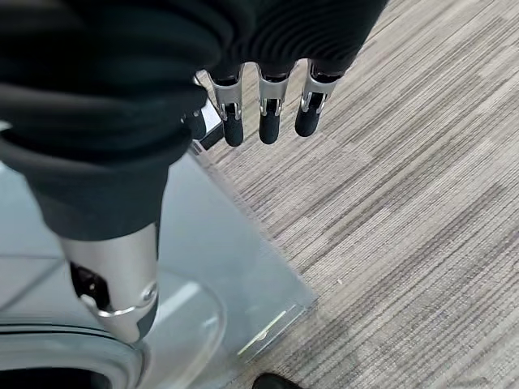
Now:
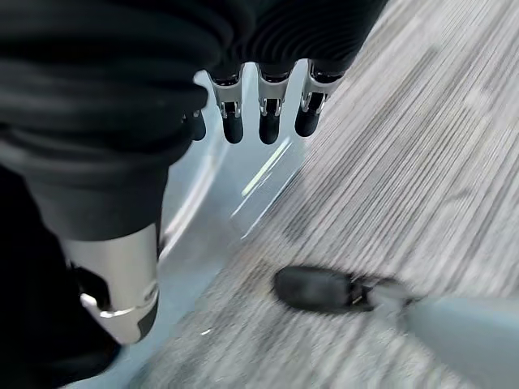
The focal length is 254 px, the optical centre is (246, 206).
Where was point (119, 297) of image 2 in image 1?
on the gripper
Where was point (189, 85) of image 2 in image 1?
on the gripper
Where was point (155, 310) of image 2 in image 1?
on the gripper
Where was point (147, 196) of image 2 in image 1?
on the gripper
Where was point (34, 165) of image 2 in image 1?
on the gripper
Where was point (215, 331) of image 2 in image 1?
out of view
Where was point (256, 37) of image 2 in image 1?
on the gripper
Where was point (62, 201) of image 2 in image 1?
on the gripper
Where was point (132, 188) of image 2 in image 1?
on the gripper
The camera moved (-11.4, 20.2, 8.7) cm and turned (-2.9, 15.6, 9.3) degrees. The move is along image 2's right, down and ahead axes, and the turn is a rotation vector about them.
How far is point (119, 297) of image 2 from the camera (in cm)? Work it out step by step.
Same point in image 1: it moves with the camera, so can't triangulate
Estimated depth: about 8.1 cm
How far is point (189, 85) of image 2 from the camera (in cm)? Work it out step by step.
Same point in image 1: it moves with the camera, so can't triangulate
Estimated depth: about 6.2 cm
